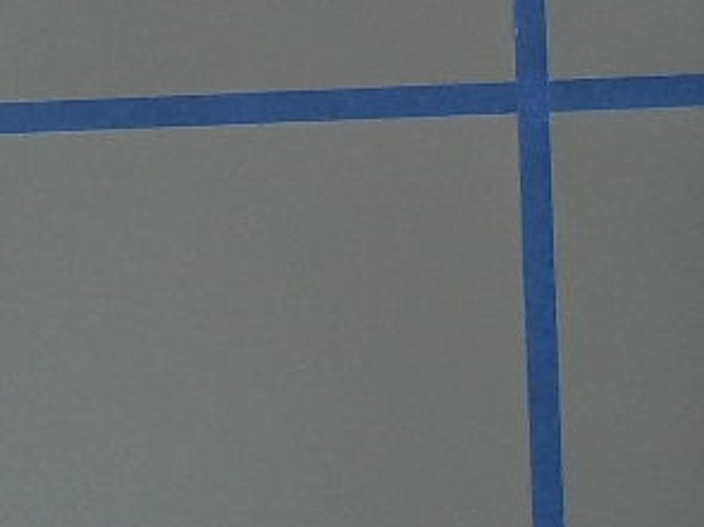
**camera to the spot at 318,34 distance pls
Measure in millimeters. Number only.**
343

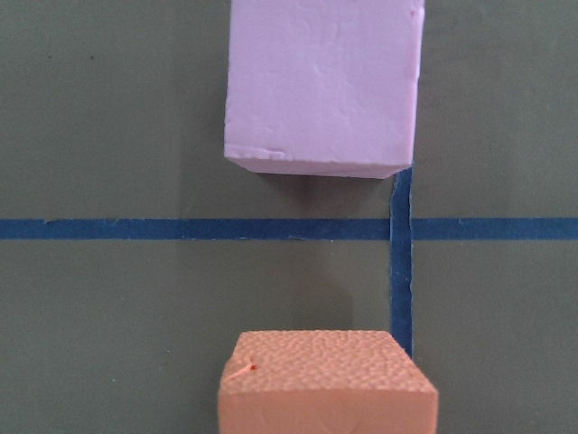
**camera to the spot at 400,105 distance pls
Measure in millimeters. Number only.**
128

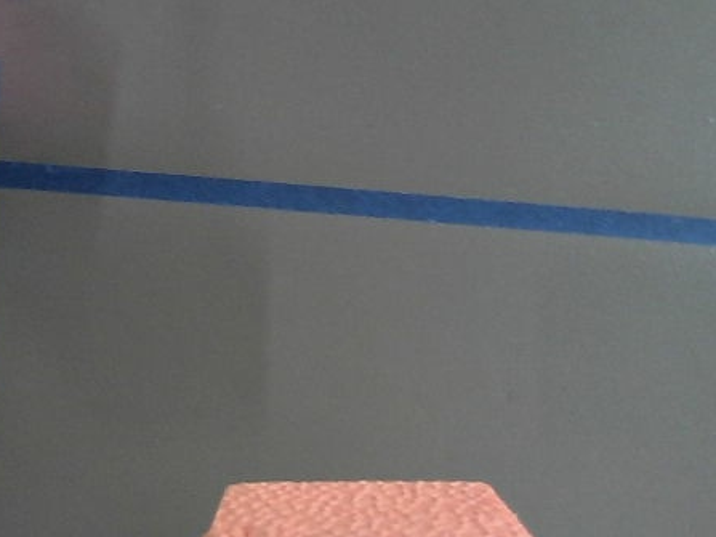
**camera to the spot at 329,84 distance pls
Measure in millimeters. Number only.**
274

